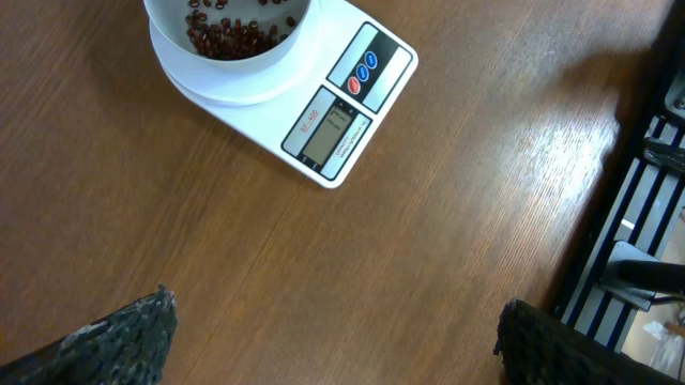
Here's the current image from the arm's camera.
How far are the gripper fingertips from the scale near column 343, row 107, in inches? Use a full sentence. The gap from the gripper tips to the scale near column 343, row 107 is around 9.5 in.
